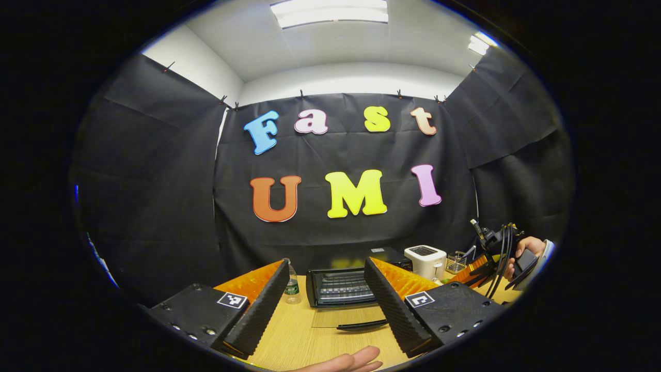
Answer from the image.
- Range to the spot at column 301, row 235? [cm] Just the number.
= 83.4
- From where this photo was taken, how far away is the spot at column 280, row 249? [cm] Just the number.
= 81.6
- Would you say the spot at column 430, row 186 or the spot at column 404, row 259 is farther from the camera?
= spot at column 430, row 186
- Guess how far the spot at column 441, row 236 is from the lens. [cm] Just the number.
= 77.6
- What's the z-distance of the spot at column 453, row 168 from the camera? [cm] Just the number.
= 84.0
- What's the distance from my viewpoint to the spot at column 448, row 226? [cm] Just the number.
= 77.6
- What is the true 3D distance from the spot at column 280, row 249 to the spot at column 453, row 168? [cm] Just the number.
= 119.0
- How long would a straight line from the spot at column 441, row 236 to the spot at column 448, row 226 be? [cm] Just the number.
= 8.1
